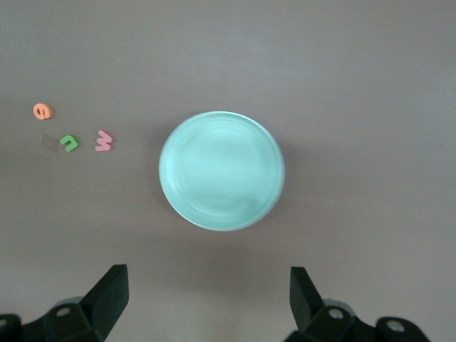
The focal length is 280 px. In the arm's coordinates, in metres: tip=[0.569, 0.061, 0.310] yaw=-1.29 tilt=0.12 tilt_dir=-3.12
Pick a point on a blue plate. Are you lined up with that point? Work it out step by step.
Blue plate: at (222, 169)
Spot straight below the gripper: (227, 165)
Gap right in the image ≈ -0.007 m
Gap up in the image ≈ -0.007 m
Image right, in the arm's axes = (cos(yaw), sin(yaw)) = (cos(-1.29), sin(-1.29)) = (0.277, -0.961)
Image up, in the arm's axes = (-sin(yaw), cos(yaw)) = (0.961, 0.277)
Move = gap right · image right + gap up · image up = -0.007 · (0.277, -0.961) + (-0.007) · (0.961, 0.277) = (-0.009, 0.005) m
Target = tip + move = (0.569, 0.061) + (-0.009, 0.005) = (0.560, 0.066) m
Distance to move = √((-0.009)² + 0.005²) = 0.010 m
Lined up (within 0.02 m)? 0.010 < 0.02, so yes
